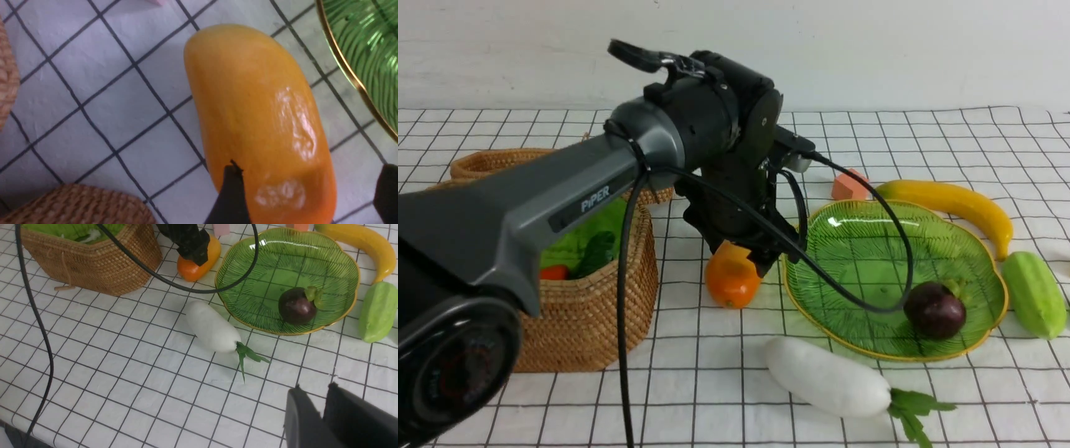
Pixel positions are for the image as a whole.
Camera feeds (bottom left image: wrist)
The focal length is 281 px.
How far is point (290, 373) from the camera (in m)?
0.45
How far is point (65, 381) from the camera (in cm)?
50.9
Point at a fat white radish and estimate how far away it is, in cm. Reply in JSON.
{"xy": [212, 328], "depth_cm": 45.7}
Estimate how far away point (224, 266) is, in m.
0.55
